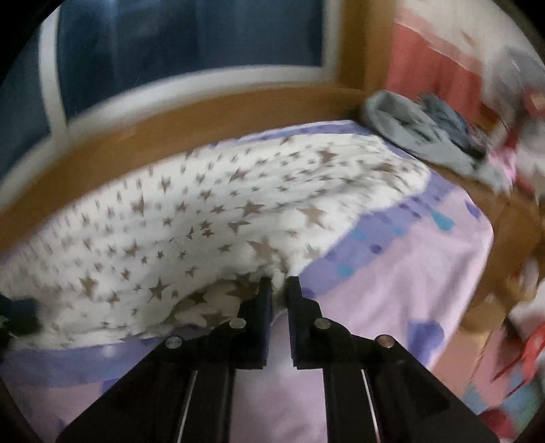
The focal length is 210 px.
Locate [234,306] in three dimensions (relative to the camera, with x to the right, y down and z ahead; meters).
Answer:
(-0.029, 0.050, 0.130)

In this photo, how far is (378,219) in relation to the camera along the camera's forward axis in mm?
211

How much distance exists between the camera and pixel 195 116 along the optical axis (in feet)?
0.94

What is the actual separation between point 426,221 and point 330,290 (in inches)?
6.92

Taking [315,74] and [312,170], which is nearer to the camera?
[312,170]

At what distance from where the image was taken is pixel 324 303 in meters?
0.15

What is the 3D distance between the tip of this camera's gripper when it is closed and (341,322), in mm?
59

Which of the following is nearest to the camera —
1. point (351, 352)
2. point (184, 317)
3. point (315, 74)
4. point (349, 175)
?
point (351, 352)

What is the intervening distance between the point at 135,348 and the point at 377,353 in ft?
0.52

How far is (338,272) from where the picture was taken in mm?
170

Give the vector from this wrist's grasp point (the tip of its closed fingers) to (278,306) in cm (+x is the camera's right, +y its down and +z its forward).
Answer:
(-0.1, 1.1, -0.5)

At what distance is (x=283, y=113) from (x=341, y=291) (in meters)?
0.36

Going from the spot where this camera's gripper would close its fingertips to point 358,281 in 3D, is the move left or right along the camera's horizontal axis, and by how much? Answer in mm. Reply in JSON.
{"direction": "right", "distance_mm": 68}

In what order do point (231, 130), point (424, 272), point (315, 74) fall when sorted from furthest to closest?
point (315, 74) → point (231, 130) → point (424, 272)

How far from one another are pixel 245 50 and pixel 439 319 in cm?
55.9

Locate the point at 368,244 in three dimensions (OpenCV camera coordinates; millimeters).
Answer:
(87, 13, 192)

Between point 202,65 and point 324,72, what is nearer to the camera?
point 202,65

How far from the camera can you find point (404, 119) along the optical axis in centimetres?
36.3

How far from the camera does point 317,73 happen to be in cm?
45.7

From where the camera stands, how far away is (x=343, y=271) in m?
0.17

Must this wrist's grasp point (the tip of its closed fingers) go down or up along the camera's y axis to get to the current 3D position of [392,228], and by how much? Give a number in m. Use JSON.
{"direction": "up", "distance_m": 0.039}

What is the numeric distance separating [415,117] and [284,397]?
55.0 cm

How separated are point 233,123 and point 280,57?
0.810 ft

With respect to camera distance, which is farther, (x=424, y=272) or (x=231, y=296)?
(x=424, y=272)

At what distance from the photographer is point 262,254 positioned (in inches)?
5.68

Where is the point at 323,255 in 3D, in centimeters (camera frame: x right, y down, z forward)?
(3.8, 2.1, 17.5)

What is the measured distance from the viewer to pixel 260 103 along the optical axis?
33.8 centimetres
